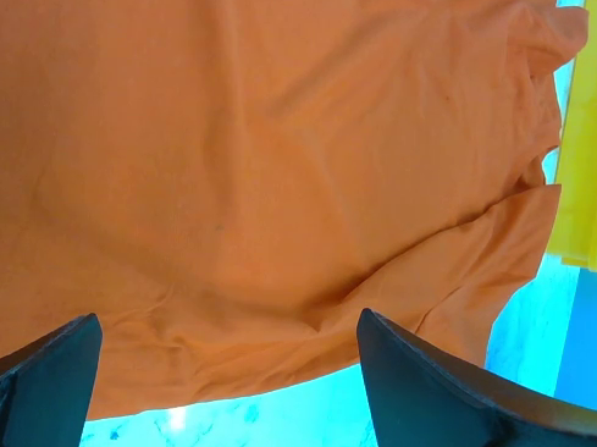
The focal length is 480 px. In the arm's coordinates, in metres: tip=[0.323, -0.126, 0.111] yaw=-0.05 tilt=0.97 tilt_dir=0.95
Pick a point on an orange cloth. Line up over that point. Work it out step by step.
Orange cloth: pixel (220, 161)
Spot straight below the gripper: (97, 285)
Gap right in the picture ≈ 0.071 m
Gap up in the picture ≈ 0.062 m
Picture right, in the arm's axes = (cos(yaw), sin(yaw)) = (cos(-0.05), sin(-0.05)) = (0.999, -0.050)
Picture up, in the arm's axes = (-sin(yaw), cos(yaw)) = (0.050, 0.999)
Move = gap right × picture right + gap up × picture up = 0.071 × (0.999, -0.050) + 0.062 × (0.050, 0.999) = (0.074, 0.058) m
New position = tip + move = (0.323, -0.126) + (0.074, 0.058) = (0.397, -0.068) m
Distance to move = √(0.074² + 0.058²) = 0.094 m
Lined up already (within 0.02 m)? 0.094 ≥ 0.02, so no
